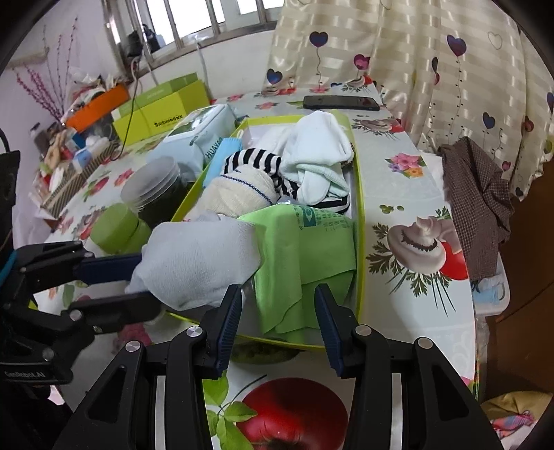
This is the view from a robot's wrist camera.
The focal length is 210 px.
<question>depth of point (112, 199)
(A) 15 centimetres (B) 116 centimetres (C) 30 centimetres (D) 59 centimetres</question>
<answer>(C) 30 centimetres</answer>
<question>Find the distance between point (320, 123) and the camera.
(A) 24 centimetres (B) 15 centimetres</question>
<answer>(B) 15 centimetres</answer>
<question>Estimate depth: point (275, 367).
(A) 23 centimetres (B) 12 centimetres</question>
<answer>(B) 12 centimetres</answer>
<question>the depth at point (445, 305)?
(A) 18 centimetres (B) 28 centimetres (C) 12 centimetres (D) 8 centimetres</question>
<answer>(C) 12 centimetres</answer>
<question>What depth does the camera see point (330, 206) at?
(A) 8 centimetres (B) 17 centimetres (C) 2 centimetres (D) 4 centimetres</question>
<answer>(B) 17 centimetres</answer>
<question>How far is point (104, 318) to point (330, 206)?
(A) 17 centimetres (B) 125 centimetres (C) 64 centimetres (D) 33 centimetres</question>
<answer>(A) 17 centimetres</answer>
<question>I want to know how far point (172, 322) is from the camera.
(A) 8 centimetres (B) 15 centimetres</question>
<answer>(B) 15 centimetres</answer>
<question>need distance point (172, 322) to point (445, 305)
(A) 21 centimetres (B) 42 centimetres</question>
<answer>(A) 21 centimetres</answer>
